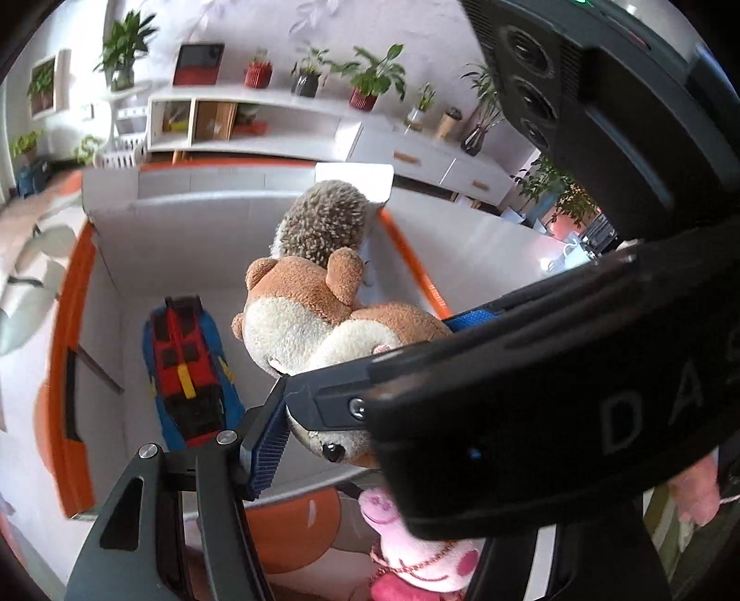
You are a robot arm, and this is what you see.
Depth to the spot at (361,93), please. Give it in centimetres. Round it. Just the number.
86
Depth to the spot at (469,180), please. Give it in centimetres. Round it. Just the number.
131
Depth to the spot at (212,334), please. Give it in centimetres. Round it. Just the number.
17
